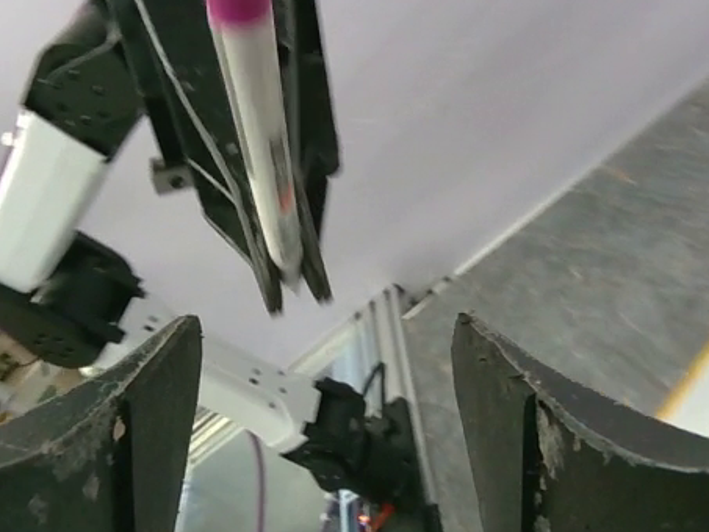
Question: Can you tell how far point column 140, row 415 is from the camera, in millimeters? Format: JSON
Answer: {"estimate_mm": 98}

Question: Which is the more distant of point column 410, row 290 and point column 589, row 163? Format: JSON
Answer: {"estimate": "point column 410, row 290"}

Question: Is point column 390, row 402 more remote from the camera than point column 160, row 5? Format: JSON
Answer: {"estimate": true}

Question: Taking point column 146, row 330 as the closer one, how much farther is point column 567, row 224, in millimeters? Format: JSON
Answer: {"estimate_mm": 194}

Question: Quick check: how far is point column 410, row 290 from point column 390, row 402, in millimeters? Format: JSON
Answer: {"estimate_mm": 217}

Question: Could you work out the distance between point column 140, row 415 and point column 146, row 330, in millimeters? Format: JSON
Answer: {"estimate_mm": 437}

